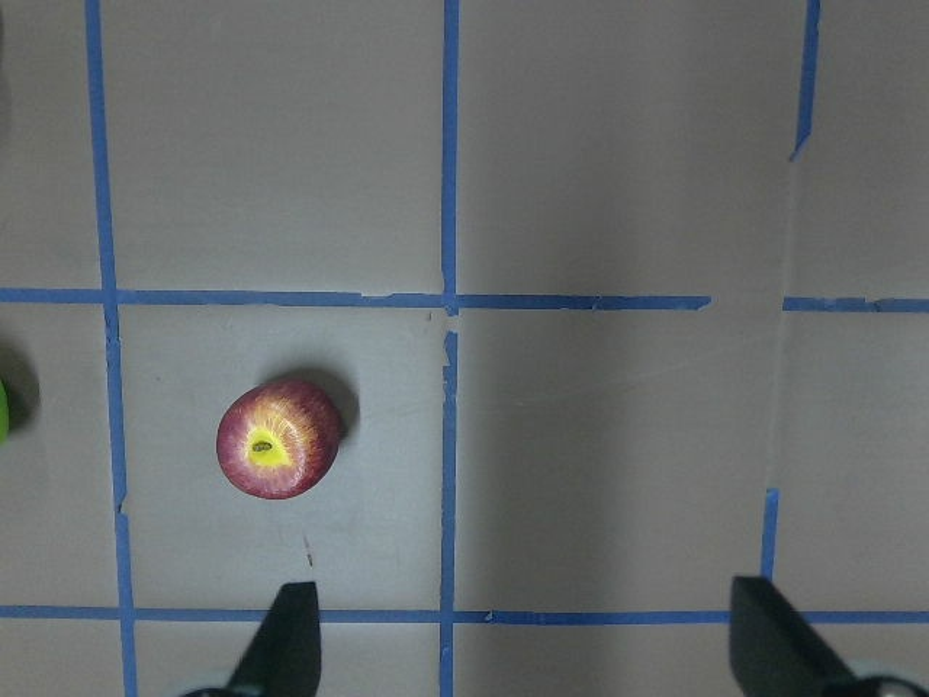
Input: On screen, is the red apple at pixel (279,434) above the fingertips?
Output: Yes.
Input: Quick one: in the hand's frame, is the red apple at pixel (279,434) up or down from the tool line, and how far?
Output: Move 26 mm down.
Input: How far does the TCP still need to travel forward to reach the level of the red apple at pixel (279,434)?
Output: That'd be 264 mm.
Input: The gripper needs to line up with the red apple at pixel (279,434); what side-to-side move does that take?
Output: 134 mm left or so.
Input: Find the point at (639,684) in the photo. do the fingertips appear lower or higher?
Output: In the photo, the fingertips appear higher than the point at (639,684).
